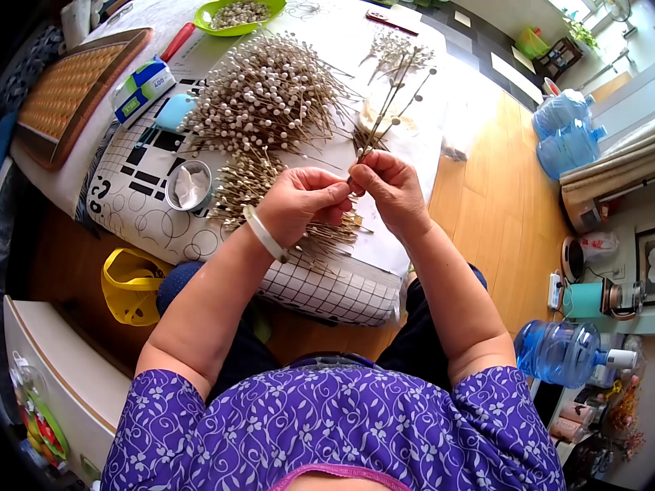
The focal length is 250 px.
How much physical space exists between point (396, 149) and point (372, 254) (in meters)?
0.20

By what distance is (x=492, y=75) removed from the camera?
3.606 feet

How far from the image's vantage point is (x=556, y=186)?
0.96 m

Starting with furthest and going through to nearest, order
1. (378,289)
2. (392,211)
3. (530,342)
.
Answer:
(530,342)
(378,289)
(392,211)

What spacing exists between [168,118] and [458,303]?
0.58 metres

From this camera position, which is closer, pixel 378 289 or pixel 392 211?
pixel 392 211

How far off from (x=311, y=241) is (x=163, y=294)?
229 mm

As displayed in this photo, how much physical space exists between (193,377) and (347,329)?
571 millimetres

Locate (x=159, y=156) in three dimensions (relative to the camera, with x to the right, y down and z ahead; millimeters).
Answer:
(-308, -158, 359)

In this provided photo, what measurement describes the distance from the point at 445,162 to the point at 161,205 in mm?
967

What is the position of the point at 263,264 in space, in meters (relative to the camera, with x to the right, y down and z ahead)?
(-0.072, 0.021, 0.277)

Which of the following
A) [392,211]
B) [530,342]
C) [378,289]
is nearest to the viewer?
[392,211]

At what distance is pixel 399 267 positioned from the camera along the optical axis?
404 mm

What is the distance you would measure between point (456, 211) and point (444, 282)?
720mm

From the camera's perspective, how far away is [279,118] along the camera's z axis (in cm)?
35.7

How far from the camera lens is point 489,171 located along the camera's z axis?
921 millimetres

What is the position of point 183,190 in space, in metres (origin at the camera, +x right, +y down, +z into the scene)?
(-0.231, -0.085, 0.346)

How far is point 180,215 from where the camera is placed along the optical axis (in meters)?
0.36

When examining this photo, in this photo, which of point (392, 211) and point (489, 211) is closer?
point (392, 211)

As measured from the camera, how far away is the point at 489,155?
3.056 ft

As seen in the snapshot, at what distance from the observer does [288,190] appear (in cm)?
25.6

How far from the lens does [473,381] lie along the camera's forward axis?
209 mm
